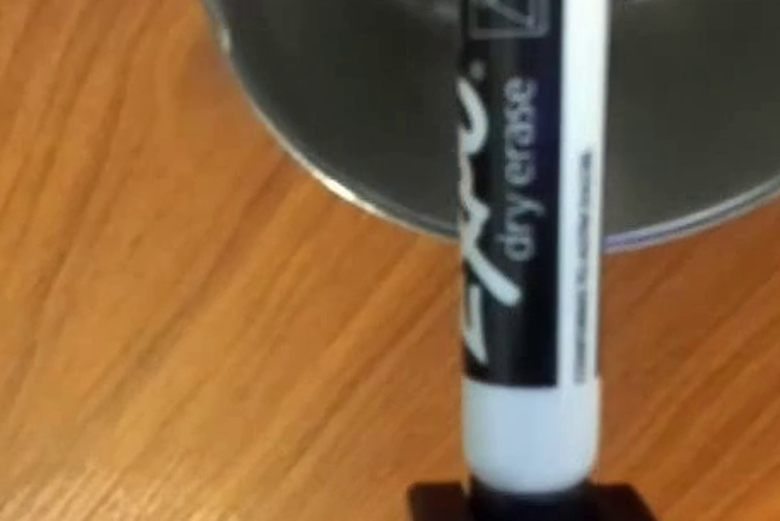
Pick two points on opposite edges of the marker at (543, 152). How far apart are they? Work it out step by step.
True span: about 1.7 cm
Endpoints: (457, 152), (602, 153)
Span in the image = sqrt((602 - 457)^2 + (153 - 152)^2) = 145 px
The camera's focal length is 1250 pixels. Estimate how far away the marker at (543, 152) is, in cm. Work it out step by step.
Distance from the camera = focal length * true span / span in the image = 1250 * 1.7 / 145 = 14.7 cm
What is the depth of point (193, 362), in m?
0.29
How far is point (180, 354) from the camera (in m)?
0.29
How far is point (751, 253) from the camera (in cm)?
26.5
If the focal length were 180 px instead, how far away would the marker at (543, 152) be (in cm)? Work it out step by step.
Distance from the camera = focal length * true span / span in the image = 180 * 1.7 / 145 = 2.1 cm
